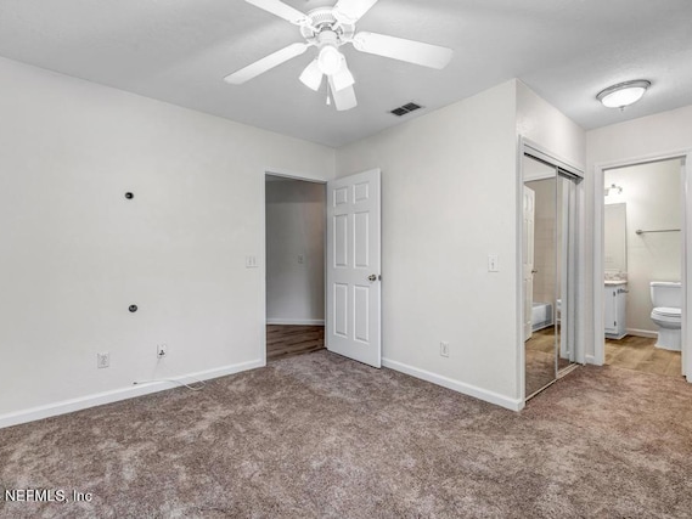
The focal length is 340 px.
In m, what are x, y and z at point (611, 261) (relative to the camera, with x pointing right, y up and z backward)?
(3.72, -0.03, -4.87)

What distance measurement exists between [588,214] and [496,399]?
2171 mm

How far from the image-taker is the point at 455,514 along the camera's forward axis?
4.92 feet

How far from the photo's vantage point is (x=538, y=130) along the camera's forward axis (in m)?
2.75

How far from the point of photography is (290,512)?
1.52 m

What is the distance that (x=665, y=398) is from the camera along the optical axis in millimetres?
2711

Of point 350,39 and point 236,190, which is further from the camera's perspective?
point 236,190

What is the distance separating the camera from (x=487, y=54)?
2165 millimetres

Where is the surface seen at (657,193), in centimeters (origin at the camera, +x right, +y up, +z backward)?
(406, 86, -454)

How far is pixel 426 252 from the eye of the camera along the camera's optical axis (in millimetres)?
3107

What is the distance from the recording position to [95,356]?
2551mm

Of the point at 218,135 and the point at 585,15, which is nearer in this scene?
the point at 585,15

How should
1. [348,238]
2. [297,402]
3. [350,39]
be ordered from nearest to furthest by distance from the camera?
[350,39]
[297,402]
[348,238]

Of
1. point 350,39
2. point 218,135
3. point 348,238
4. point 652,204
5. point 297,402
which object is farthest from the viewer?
point 652,204

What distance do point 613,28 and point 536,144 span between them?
2.82 ft

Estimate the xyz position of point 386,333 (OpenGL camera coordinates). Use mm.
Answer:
(407, -753, -3500)

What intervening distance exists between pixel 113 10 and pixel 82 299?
189 centimetres

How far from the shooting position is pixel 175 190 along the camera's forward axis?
2.92 meters

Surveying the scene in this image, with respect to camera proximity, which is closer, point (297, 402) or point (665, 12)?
point (665, 12)

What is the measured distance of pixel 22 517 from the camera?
1.48 meters

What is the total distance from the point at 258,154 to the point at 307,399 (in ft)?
7.67

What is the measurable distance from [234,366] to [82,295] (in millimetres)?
1375

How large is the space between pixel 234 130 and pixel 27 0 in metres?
1.64
